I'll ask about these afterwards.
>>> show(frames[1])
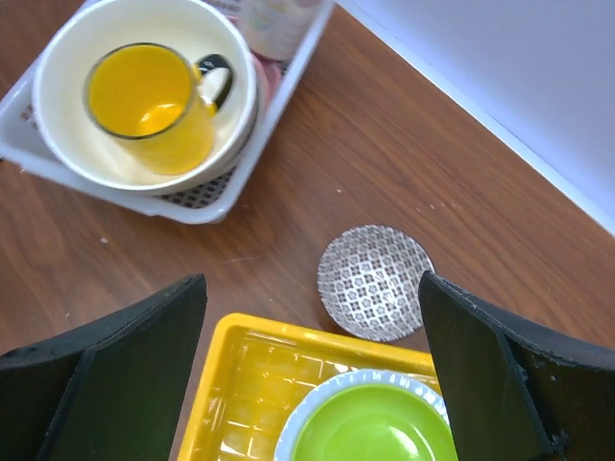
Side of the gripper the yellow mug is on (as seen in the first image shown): left
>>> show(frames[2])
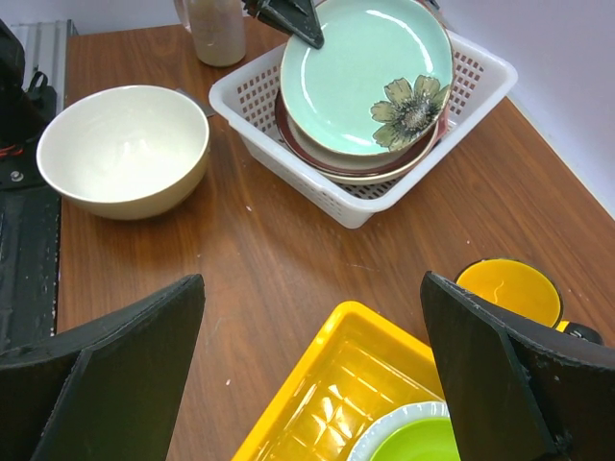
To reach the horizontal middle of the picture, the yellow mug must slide left.
